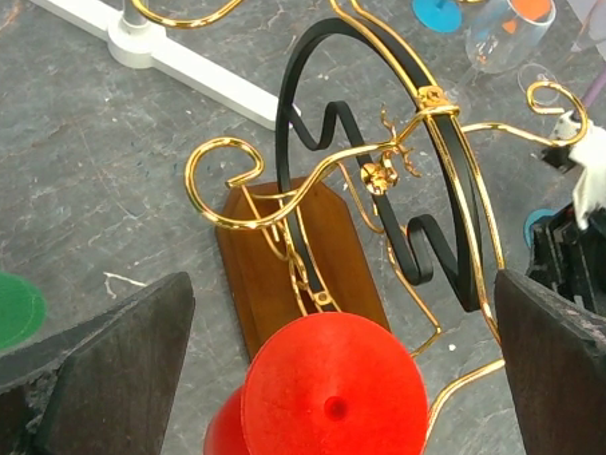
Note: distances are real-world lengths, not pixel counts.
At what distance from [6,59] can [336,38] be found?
1.165 feet

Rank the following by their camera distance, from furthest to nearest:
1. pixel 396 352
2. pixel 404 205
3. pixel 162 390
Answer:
pixel 404 205 > pixel 396 352 > pixel 162 390

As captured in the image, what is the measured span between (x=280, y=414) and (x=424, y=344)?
327mm

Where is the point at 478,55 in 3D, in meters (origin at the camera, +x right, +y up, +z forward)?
(0.187, 0.184, 0.538)

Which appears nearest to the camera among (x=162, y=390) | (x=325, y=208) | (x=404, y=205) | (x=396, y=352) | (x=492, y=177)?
(x=162, y=390)

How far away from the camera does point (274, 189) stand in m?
0.529

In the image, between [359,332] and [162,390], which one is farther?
[359,332]

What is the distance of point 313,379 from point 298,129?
0.860ft

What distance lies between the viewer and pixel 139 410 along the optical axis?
4.51 inches

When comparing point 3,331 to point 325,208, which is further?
point 325,208

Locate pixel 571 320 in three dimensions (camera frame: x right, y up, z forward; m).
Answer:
(0.053, -0.019, 0.100)

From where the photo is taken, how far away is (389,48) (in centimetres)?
28.4

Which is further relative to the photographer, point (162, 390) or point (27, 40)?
point (27, 40)

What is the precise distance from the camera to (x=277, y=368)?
0.690 ft

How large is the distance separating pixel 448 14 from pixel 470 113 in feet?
0.512

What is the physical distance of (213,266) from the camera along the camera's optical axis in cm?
50.1

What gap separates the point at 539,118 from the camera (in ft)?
2.217

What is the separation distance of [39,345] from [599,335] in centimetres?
10.2

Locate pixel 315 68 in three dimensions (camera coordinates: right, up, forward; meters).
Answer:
(0.015, 0.187, 0.613)

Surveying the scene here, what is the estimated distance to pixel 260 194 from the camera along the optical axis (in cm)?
51.6

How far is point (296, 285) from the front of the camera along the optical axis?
49.5 cm

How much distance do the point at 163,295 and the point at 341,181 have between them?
1.474 feet

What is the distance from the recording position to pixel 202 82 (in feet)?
1.797
